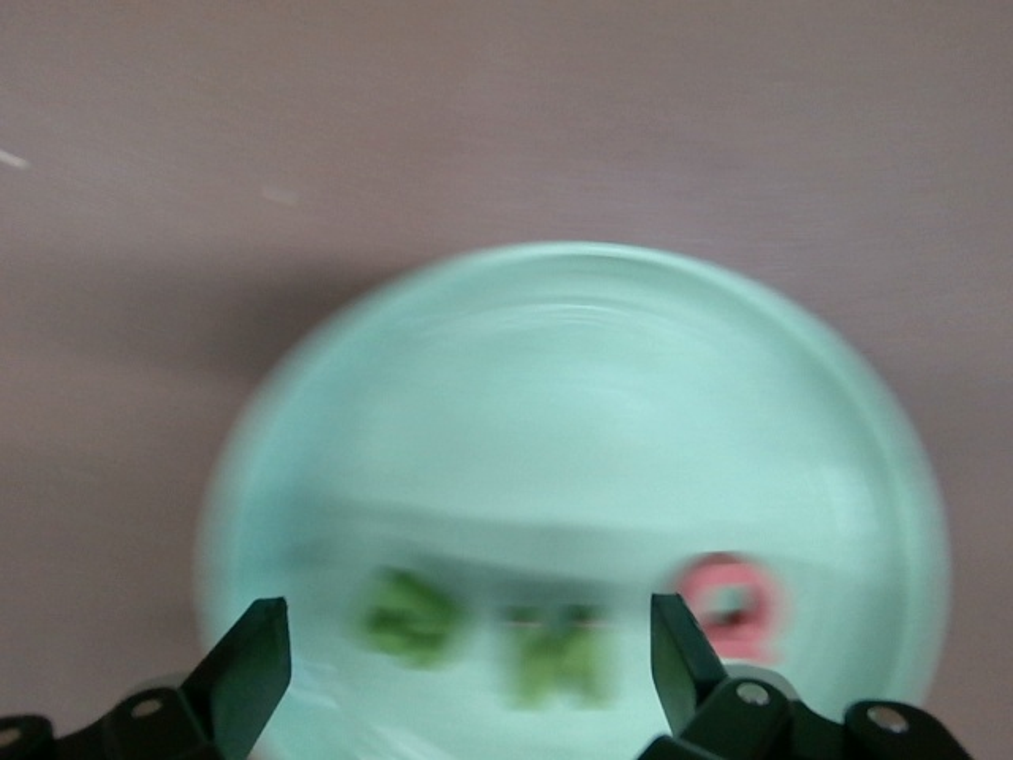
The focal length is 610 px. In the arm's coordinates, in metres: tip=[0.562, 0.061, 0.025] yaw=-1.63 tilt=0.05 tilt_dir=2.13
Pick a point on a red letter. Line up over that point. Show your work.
Red letter: pixel (727, 610)
Spot straight below the gripper: (477, 564)
Offset right in the image ≈ 0.077 m
Offset up in the image ≈ -0.014 m
Image right, in the arm's axes = (cos(yaw), sin(yaw)) = (cos(-1.63), sin(-1.63)) = (-0.059, -0.998)
Image up, in the arm's axes = (-sin(yaw), cos(yaw)) = (0.998, -0.059)
Move = offset right · image right + offset up · image up = 0.077 · (-0.059, -0.998) + (-0.014) · (0.998, -0.059) = (-0.019, -0.076) m
Target = tip + move = (0.562, 0.061) + (-0.019, -0.076) = (0.543, -0.015) m
Distance to move = √((-0.019)² + (-0.076)²) = 0.078 m
Already lined up (within 0.02 m)? 0.078 ≥ 0.02, so no
